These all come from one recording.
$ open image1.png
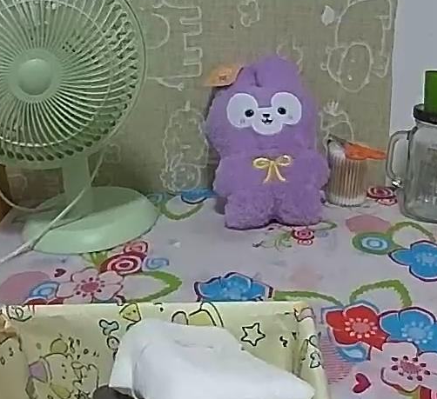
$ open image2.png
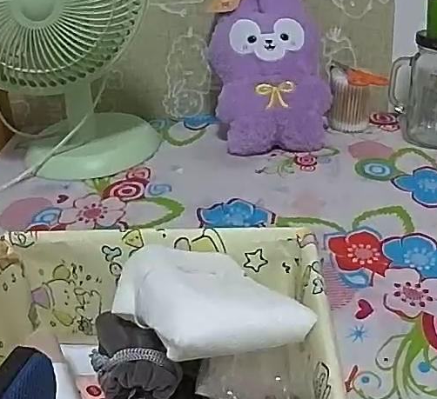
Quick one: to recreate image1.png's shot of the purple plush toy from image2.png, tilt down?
no
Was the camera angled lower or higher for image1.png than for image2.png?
higher
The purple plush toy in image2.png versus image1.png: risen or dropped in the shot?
risen
